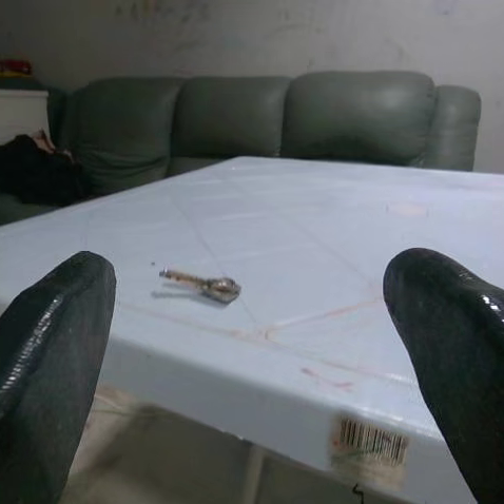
is the barcode sticker down or up from the metal key in the photo? pick one
(A) up (B) down
(B)
Toward which side of the frame must the barcode sticker be moved to get to the metal key? Pick left or right.
(A) right (B) left
(B)
To get the metal key over to the barcode sticker, would it have to move closer to the camera or farther from the camera?
(A) farther (B) closer
(B)
Is the measured width of the barcode sticker above 1 cm?
(A) No (B) Yes
(B)
